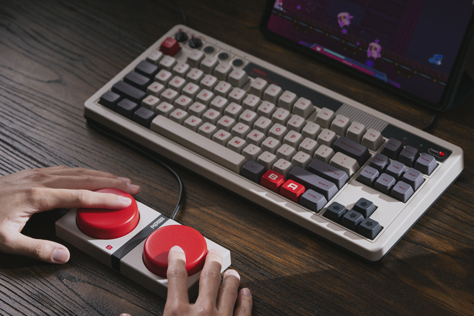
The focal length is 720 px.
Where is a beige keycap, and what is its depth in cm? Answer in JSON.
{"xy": [344, 163], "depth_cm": 70.6}
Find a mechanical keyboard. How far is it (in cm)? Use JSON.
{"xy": [278, 141], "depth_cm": 72.9}
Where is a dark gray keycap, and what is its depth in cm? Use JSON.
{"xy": [313, 182], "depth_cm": 69.1}
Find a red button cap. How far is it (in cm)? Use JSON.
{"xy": [170, 240], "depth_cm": 65.0}
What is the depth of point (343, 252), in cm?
67.9
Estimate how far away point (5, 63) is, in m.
0.871
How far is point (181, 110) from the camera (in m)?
0.765
